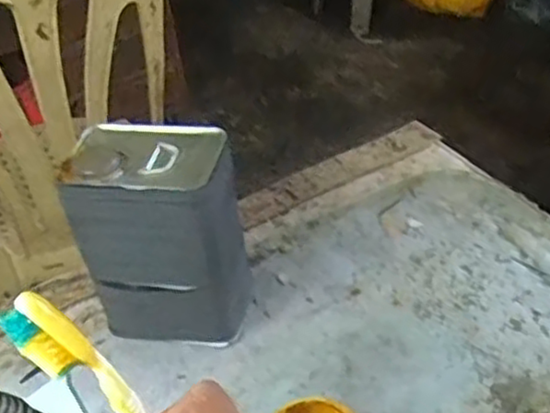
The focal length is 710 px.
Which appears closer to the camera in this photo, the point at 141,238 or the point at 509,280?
the point at 141,238

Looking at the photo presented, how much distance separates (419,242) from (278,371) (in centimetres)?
26.7

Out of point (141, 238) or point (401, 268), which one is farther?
point (401, 268)

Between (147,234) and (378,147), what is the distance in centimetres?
48.2

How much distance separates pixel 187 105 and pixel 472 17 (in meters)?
0.920

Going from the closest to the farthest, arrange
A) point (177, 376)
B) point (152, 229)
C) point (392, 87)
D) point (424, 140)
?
point (152, 229) → point (177, 376) → point (424, 140) → point (392, 87)

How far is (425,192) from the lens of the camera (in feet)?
3.294

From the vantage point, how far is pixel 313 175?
105.5cm

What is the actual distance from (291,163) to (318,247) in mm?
849

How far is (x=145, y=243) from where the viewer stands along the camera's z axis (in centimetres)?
73.6

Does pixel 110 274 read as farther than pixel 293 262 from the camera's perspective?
No

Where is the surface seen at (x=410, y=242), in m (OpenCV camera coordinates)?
(0.178, 0.048, 0.931)

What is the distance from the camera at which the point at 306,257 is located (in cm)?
93.6

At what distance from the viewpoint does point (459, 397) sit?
0.738 m

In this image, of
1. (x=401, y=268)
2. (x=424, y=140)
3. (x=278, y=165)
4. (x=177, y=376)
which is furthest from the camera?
(x=278, y=165)

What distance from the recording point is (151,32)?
0.946 metres

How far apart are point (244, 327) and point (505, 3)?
1.731 meters

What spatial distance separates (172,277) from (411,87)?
1451 mm

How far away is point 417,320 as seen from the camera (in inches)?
32.52

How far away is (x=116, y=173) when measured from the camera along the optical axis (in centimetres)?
72.2

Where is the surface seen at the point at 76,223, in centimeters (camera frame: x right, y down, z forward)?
(-20.4, 1.8, 74.4)

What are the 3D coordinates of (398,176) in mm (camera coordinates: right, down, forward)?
(182, -44, 1049)

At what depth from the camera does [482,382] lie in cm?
75.5
